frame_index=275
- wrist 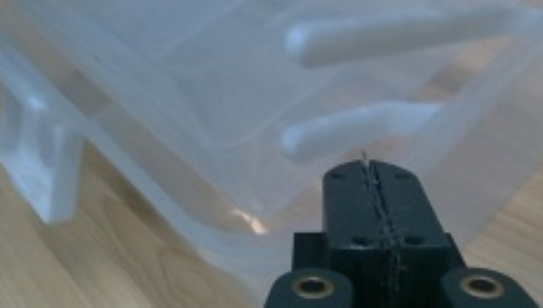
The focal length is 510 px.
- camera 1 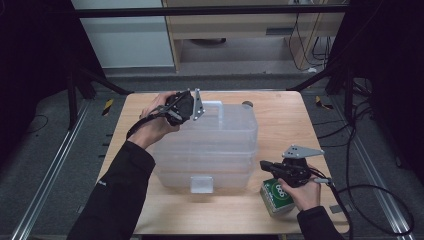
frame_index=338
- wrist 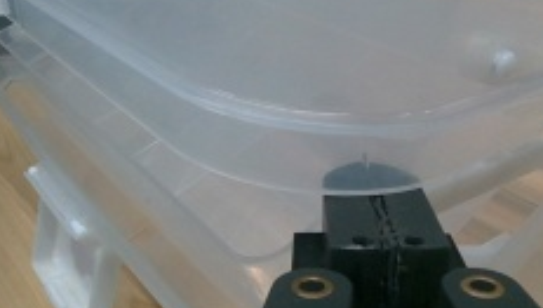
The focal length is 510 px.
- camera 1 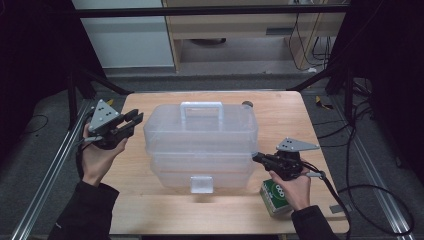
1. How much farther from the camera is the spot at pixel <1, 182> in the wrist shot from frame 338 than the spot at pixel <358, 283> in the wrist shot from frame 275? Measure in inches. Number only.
13.4
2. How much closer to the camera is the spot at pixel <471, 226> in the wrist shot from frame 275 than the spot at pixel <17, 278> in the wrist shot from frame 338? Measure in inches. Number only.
4.6
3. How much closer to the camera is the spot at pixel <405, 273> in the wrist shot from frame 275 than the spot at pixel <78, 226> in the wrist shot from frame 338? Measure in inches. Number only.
4.9
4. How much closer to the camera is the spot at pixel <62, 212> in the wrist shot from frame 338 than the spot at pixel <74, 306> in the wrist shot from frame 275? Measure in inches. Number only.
1.5
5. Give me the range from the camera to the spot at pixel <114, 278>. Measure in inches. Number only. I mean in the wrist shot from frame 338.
8.4
